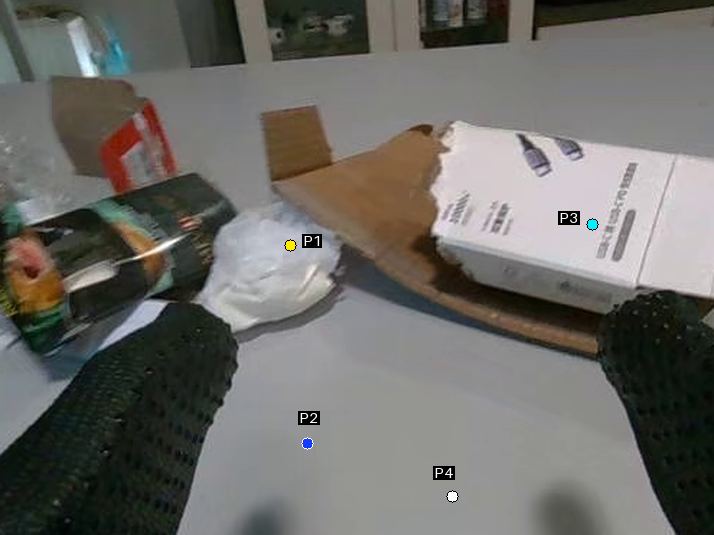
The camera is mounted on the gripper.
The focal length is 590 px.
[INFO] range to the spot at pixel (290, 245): 223 mm.
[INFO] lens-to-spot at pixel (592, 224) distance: 192 mm.
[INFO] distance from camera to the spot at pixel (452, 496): 153 mm.
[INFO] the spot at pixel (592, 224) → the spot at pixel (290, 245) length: 108 mm.
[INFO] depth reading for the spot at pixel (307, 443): 173 mm.
